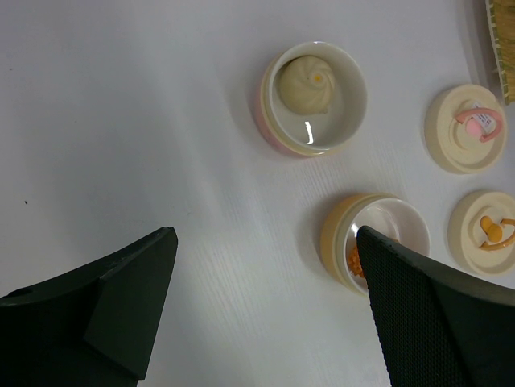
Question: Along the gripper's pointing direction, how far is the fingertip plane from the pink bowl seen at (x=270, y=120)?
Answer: 17.3 cm

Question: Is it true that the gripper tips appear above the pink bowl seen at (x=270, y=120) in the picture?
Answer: no

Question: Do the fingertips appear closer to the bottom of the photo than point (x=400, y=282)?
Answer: no

